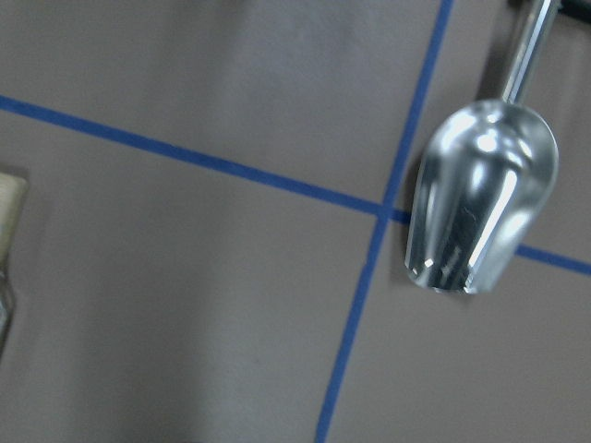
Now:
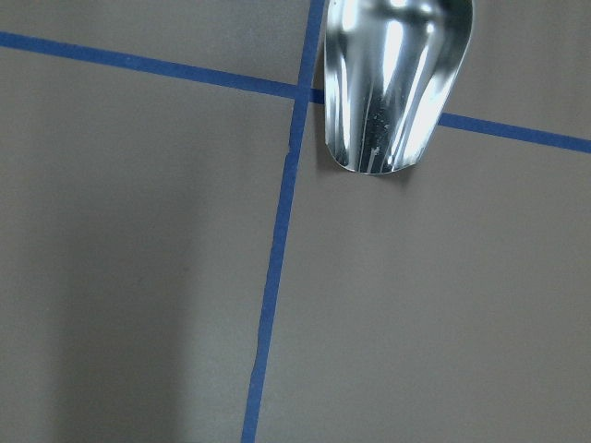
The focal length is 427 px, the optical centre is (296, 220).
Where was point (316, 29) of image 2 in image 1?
[403, 153]
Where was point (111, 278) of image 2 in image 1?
[189, 363]
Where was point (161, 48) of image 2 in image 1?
[262, 157]
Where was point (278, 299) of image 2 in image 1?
[340, 398]
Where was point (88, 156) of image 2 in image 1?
[184, 248]
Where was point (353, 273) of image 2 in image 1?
[411, 381]
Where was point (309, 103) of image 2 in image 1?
[389, 221]
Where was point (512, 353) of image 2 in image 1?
out of view
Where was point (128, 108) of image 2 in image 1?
[226, 208]
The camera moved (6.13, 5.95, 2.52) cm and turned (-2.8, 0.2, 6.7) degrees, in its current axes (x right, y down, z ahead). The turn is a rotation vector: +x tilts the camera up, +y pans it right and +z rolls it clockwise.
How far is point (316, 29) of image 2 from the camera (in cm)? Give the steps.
Match in image 1: (403, 153)
Lens distortion: small
Without the rotation = (403, 153) rotated by (2.8, -0.2, -6.7) degrees = (393, 119)
Parallax in y = 119 - 29 = 90 px
Pixels from centre = 119 - 220 = -101 px
Depth = (focal length * move down - pixels from centre * move ahead) / parallax = (427 * 5.95 - (-101) * 2.52) / 90 = (2540.65 - (-254.52)) / 90 = 2795.17 / 90 = 31.1 cm
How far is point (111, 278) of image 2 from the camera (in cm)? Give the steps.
Match in image 1: (189, 363)
Lens distortion: small
Without the rotation = (189, 363) rotated by (2.8, -0.2, -6.7) degrees = (205, 352)
Parallax in x = 205 - 111 = 94 px
Pixels from centre = 205 - 296 = -91 px
Depth = (focal length * move right - pixels from centre * move ahead) / parallax = (427 * 6.13 - (-91) * 2.52) / 94 = (2617.51 - (-229.32)) / 94 = 2846.83 / 94 = 30.3 cm
